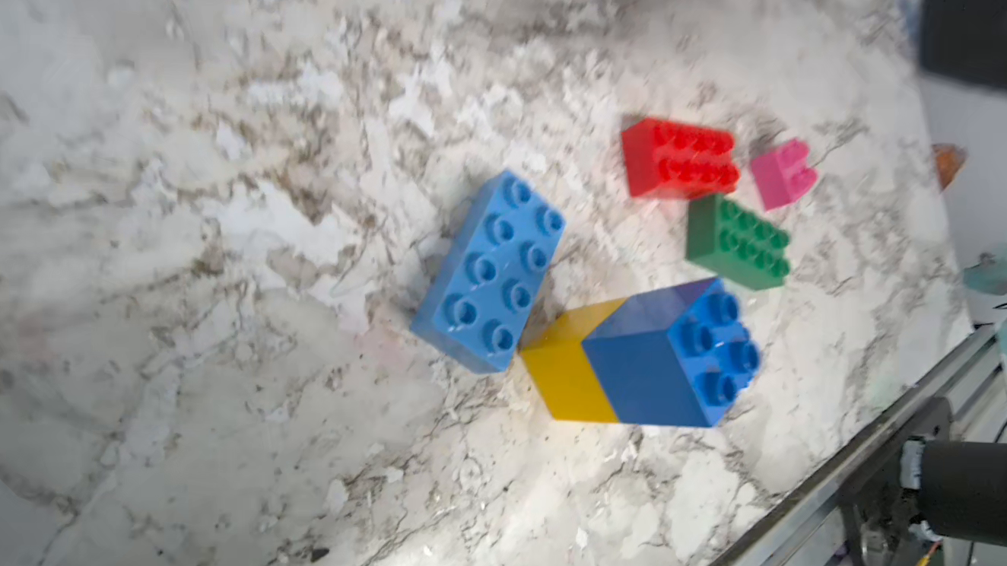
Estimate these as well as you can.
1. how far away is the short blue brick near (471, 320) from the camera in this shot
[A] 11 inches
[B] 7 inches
B
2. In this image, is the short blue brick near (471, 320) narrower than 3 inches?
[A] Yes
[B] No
A
